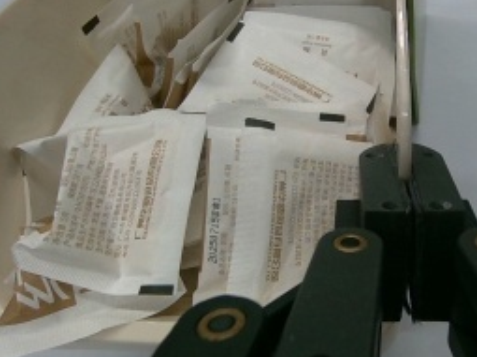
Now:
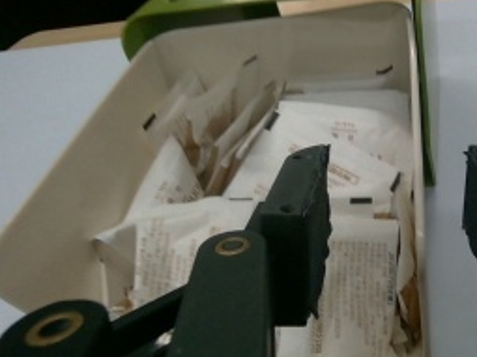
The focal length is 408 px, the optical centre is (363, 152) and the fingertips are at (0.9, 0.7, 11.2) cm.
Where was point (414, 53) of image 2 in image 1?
out of view
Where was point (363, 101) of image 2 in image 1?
[341, 15]
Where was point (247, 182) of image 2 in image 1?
[205, 97]
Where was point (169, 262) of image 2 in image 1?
[105, 176]
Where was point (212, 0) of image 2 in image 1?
out of view
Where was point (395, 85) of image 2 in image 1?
[378, 0]
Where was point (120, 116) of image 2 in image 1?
[52, 14]
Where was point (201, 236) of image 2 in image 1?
[144, 150]
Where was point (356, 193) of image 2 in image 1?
[327, 110]
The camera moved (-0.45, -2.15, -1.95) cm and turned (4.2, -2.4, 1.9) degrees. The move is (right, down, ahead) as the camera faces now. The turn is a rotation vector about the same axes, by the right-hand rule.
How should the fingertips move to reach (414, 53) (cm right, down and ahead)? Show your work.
In image 1: out of view, so can't triangulate
Depth by eye ≈ 15.6 cm
Right of the camera = (x − centre x) × depth / focal length = (414 − 363) × 15.6 / 408 = 1.9 cm
Down from the camera = (y − centre y) × depth / focal length = (53 − 152) × 15.6 / 408 = -3.8 cm
Offset = (right, down, depth) − fingertips = (1.9, -3.8, 15.6) − (0.9, 0.7, 11.2) = (1.0, -4.5, 4.4) cm
Is that point where the fingertips would close? no
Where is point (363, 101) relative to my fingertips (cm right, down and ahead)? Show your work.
In image 1: (341, 15)
Lens distortion: small
Without the rotation = (341, 15) rotated by (-4.2, 2.4, -1.9) degrees = (354, 48)
Disparity in y = 48 − 101 = -53 px
Pixels from centre = 48 − 152 = -104 px
Depth = (focal length × move down − pixels from centre × move ahead) / disparity = (408 × (-2.15) − (-104) × (-1.95)) / (-53) = (-877.2 − 202.8) / (-53) = -1080 / (-53) = 20.4 cm
Right of the camera = (x − centre x) × depth / focal length = (363 − 363) × 20.4 / 408 = 0.0 cm
Down from the camera = (y − centre y) × depth / focal length = (101 − 152) × 20.4 / 408 = -2.5 cm
Offset = (right, down, depth) − fingertips = (0.0, -2.5, 20.4) − (0.9, 0.7, 11.2) = (-0.9, -3.2, 9.2) cm
Is that point where the fingertips would close? no
